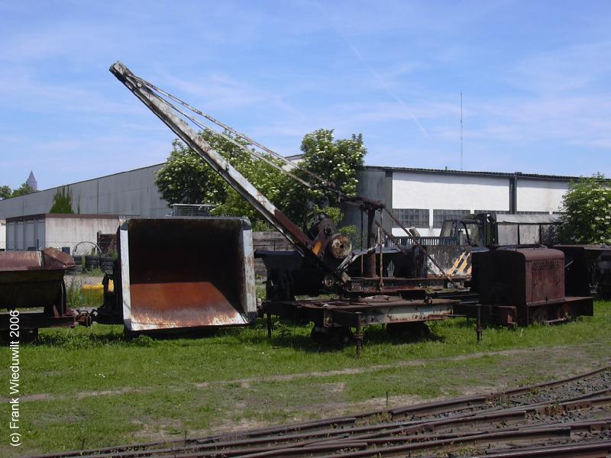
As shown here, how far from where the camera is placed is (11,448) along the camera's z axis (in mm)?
6332

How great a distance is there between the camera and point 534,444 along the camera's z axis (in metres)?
6.61

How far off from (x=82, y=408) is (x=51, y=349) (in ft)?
12.7

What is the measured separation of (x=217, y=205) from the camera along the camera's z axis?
35.1 meters

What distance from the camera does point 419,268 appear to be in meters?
13.8

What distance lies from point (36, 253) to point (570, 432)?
9295mm

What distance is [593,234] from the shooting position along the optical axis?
96.3 ft

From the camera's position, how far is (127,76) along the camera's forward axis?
43.2ft

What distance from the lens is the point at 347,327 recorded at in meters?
11.5

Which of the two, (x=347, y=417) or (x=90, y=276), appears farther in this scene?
(x=90, y=276)

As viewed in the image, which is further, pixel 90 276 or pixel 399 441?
pixel 90 276

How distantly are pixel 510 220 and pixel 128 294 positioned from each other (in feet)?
67.2

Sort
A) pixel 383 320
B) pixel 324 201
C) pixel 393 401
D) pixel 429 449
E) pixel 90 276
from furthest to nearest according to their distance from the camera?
pixel 324 201 > pixel 90 276 > pixel 383 320 > pixel 393 401 > pixel 429 449

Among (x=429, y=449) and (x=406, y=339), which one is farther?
(x=406, y=339)

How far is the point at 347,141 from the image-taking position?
3447cm

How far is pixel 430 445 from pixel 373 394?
214cm

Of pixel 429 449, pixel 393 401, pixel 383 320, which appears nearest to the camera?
pixel 429 449

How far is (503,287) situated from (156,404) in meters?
8.70

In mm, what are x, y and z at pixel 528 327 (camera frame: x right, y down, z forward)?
(4387, 1942, 14031)

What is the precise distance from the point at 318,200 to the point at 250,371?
24555mm

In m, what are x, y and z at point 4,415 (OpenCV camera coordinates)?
(-3.08, 1.91, 7.31)

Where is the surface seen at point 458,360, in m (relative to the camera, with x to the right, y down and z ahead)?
(2.31, 1.99, 10.78)

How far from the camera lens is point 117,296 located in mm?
12188
